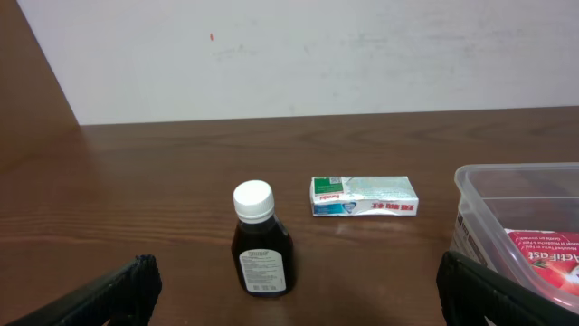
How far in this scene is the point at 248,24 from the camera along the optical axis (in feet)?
1.699

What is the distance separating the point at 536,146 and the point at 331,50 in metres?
0.363

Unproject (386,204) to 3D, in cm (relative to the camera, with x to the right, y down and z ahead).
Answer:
(10.8, 4.6, 33.3)

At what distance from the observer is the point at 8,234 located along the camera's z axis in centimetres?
37.0

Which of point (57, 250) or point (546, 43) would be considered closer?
point (57, 250)

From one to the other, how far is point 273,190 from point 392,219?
6.21 inches

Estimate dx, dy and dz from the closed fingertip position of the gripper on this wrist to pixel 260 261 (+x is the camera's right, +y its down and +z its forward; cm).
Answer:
(-2.5, 4.7, 14.6)

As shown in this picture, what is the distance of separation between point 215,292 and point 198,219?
0.113m

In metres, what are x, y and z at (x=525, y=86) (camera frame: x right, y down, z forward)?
(0.432, -0.143, 0.538)

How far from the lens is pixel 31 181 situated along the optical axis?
474 millimetres

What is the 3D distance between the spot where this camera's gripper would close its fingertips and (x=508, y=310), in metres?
0.058

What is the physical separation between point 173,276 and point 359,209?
0.212 m

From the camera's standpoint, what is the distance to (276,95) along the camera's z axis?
23.05 inches

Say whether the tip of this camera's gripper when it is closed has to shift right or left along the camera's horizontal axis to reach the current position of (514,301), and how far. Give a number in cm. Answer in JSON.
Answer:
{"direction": "right", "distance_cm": 5.0}

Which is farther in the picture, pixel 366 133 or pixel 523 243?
pixel 366 133

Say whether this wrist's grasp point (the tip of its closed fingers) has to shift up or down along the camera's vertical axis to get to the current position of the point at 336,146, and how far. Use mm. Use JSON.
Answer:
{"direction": "up", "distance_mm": 62}

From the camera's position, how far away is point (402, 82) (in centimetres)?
55.2

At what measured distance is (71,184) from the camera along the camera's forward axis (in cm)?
45.7

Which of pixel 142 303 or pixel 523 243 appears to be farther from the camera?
pixel 523 243

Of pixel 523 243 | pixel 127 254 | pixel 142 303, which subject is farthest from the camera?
pixel 127 254

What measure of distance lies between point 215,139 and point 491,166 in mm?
439

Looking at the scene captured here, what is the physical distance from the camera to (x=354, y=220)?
0.344m

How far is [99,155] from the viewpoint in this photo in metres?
0.532

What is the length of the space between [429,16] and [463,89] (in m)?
0.154

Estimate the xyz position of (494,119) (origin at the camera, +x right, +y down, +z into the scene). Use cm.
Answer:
(36.9, -7.9, 53.1)

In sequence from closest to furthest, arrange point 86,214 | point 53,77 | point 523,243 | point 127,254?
1. point 523,243
2. point 127,254
3. point 86,214
4. point 53,77

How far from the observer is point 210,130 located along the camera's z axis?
585mm
